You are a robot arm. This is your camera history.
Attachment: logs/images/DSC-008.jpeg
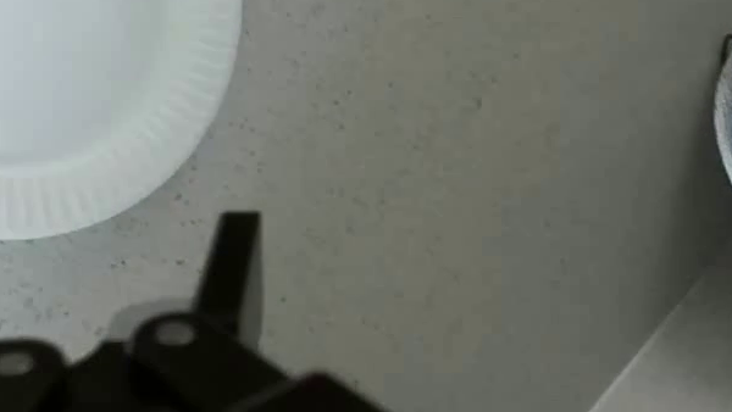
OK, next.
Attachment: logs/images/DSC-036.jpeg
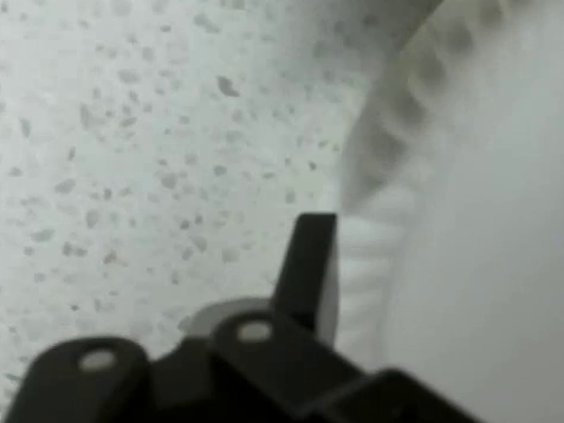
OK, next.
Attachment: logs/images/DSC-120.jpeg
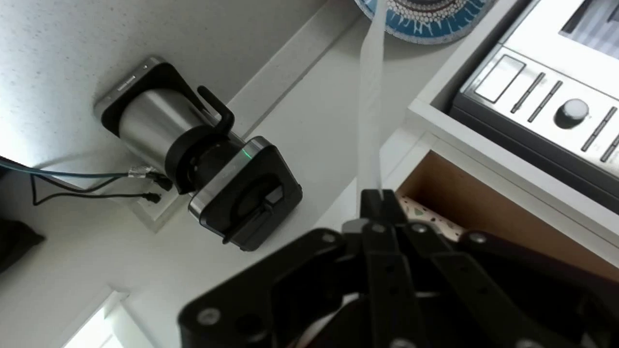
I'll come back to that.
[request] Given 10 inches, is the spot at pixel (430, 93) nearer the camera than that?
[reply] No.
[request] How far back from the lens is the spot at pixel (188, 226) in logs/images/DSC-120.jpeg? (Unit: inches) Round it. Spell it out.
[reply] Thirty-three inches.
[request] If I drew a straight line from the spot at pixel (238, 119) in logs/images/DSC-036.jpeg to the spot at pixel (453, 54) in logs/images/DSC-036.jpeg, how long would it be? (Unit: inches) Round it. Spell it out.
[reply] Two inches.
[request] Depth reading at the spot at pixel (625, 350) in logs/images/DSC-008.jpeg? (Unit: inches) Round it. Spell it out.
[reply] Thirty-two inches.
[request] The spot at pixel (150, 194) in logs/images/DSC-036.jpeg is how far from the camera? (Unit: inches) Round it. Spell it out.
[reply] Six inches.
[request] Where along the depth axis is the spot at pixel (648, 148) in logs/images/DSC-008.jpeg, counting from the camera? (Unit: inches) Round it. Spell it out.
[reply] Thirty-one inches.
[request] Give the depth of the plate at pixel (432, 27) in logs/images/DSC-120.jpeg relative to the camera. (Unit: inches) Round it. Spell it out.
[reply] Thirty-five inches.
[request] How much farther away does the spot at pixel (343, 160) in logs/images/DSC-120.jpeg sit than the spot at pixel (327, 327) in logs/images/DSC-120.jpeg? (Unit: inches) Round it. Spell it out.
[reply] Thirty inches.
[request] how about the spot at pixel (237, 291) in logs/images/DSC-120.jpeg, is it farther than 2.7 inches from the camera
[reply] Yes.
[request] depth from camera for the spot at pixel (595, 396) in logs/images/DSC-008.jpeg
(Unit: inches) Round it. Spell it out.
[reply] Thirty-two inches.
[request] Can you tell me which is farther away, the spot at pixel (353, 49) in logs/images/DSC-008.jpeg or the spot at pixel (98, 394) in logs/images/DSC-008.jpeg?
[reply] The spot at pixel (353, 49) in logs/images/DSC-008.jpeg.
